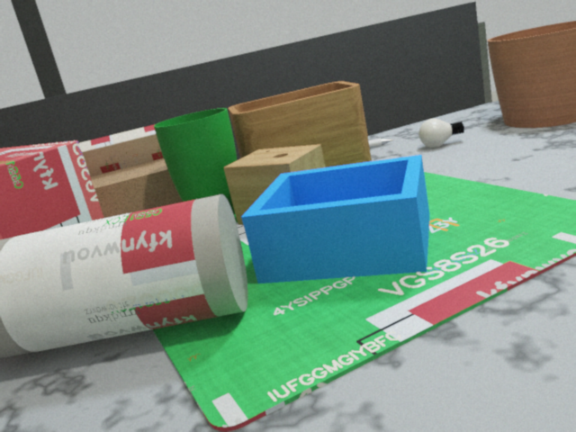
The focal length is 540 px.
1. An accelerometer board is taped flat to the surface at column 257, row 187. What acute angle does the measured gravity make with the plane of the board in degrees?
0
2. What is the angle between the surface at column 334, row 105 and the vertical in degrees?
0
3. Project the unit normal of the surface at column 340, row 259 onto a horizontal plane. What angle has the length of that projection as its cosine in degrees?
0
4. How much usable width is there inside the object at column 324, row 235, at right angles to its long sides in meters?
0.076
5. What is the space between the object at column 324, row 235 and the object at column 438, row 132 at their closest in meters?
0.202
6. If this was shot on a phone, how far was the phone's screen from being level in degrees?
72
